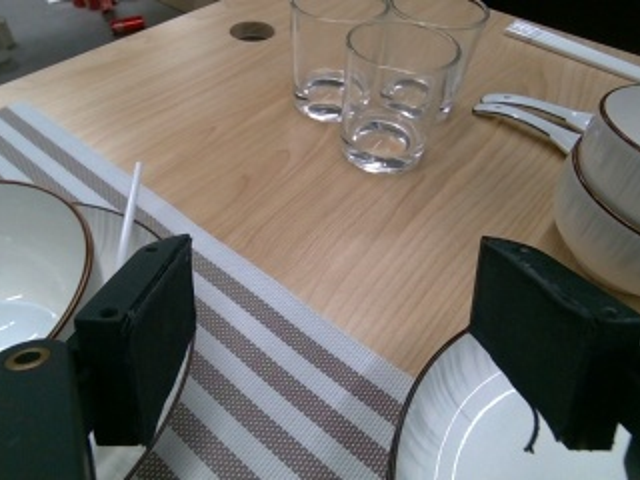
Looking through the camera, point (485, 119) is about 38.2 centimeters away.
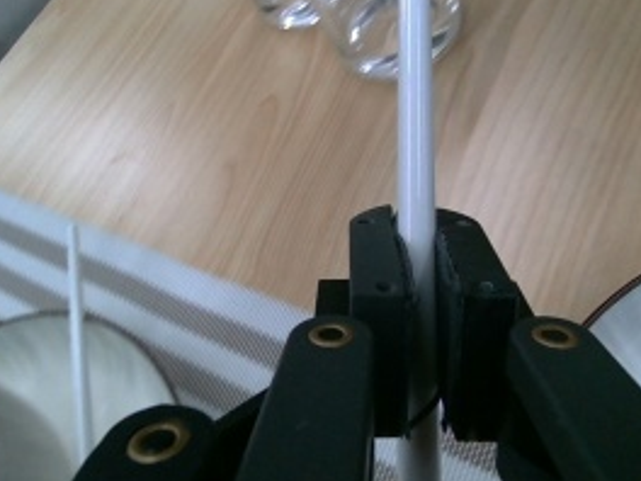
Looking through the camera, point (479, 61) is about 23.8 centimeters away.
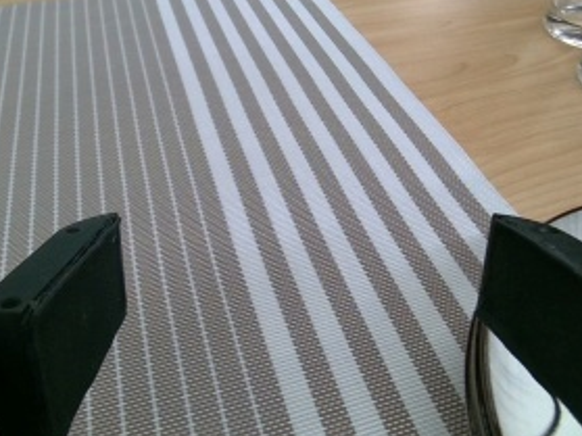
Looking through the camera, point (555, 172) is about 27.2 centimeters away.
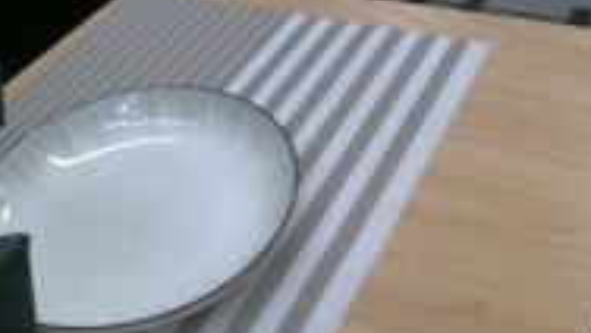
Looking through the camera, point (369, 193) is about 37.6 centimeters away.
